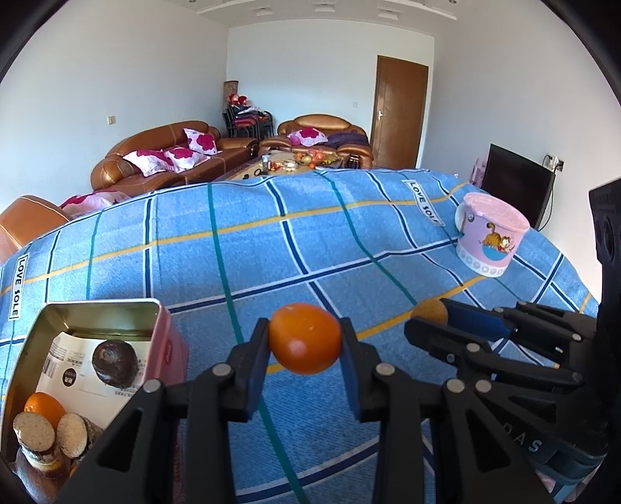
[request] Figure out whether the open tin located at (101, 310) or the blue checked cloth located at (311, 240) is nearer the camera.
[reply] open tin
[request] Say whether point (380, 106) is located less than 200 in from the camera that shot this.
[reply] Yes.
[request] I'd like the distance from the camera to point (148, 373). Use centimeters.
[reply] 9.5
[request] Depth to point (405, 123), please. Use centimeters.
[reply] 321.2
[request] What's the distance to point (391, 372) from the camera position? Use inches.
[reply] 2.9
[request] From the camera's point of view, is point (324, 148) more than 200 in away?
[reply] No.
